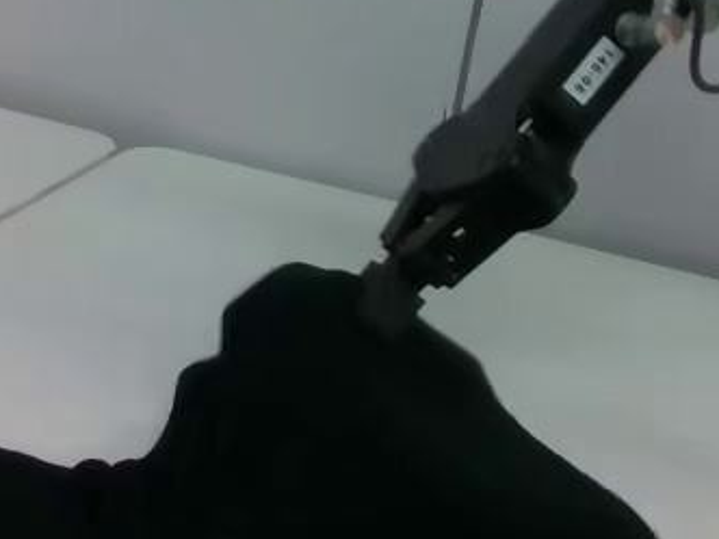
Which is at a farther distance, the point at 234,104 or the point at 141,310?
the point at 234,104

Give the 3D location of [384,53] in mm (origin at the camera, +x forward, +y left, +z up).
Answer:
(752, -15, 125)

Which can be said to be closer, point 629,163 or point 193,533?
point 193,533

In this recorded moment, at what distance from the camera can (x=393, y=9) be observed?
0.742 m

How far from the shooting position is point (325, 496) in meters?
0.421

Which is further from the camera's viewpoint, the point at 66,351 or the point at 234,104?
the point at 234,104

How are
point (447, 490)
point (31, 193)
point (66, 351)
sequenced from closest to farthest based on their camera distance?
point (447, 490)
point (66, 351)
point (31, 193)

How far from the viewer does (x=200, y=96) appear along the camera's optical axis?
2.579 ft

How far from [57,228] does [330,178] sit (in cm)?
19.4

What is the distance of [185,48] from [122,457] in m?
0.365

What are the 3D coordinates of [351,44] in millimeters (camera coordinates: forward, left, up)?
(754, 4, 130)

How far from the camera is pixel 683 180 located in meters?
0.742

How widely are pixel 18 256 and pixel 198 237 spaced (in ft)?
0.317

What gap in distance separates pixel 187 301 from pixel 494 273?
0.179 metres

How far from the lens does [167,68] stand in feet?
2.572

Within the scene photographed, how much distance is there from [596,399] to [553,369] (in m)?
0.028

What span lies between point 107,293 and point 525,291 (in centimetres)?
21.7

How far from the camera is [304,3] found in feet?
2.466

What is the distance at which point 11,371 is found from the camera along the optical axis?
20.25 inches

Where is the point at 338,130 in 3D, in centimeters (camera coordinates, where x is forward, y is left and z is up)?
(77.6, 1.2, 8.2)

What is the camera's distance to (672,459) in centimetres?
54.3

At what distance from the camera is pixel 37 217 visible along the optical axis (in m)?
0.659

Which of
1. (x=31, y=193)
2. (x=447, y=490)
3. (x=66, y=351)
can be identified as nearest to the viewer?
(x=447, y=490)
